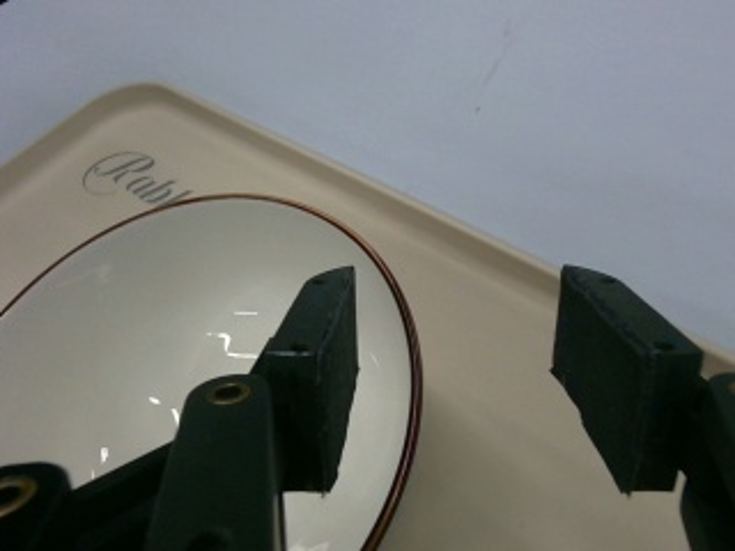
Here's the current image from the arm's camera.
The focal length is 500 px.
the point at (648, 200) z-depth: 7.5 in
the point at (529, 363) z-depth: 6.5 in
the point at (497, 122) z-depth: 9.1 in
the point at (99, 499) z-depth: 2.5 in
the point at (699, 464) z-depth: 2.5 in
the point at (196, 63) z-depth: 12.1 in
